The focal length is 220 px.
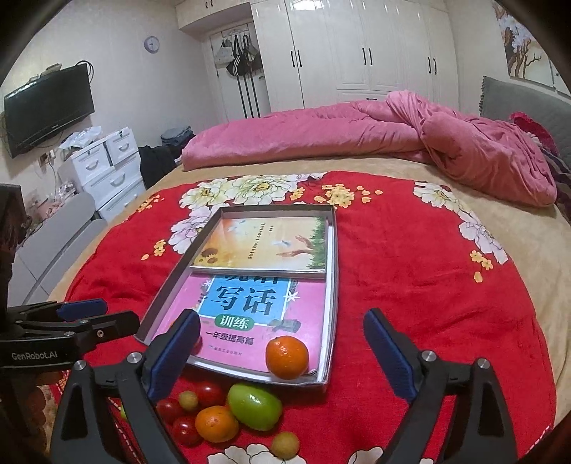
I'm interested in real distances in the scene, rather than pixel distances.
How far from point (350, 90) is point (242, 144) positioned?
6.746 ft

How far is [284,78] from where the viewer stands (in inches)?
77.42

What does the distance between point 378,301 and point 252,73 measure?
11.359 feet

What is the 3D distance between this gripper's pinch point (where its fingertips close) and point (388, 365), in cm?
6.9

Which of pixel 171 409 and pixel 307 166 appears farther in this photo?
pixel 307 166

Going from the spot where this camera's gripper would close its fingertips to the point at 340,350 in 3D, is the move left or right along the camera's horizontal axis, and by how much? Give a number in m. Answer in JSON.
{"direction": "right", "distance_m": 0.059}

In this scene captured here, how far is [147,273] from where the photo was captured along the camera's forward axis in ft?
1.094

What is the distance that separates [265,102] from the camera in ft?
8.925

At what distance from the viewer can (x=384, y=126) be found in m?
0.606

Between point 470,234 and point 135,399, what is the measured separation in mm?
448

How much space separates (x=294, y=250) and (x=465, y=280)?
0.261m

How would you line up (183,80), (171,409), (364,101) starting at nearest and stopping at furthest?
(171,409) → (364,101) → (183,80)

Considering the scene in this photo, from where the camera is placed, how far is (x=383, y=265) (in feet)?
0.921

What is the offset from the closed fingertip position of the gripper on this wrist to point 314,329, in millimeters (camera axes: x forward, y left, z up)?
(103, -34, -53)

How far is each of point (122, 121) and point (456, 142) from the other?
2.324 m

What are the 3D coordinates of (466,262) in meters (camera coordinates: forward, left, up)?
(0.242, -0.273, -0.019)

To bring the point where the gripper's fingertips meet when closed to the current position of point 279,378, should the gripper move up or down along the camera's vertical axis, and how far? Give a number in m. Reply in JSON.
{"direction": "down", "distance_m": 0.080}

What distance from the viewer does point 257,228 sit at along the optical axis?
1.267 feet

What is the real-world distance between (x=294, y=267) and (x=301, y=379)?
148 millimetres

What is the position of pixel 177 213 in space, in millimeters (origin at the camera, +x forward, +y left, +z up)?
(480, 253, 89)

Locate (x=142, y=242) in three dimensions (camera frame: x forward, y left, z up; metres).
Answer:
(0.407, 0.306, 0.016)

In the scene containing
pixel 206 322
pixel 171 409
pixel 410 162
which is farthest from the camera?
pixel 410 162

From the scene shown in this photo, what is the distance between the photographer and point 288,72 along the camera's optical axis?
6.234 feet

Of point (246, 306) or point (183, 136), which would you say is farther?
point (183, 136)

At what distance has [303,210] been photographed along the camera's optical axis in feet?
1.301

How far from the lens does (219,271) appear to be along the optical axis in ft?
1.032
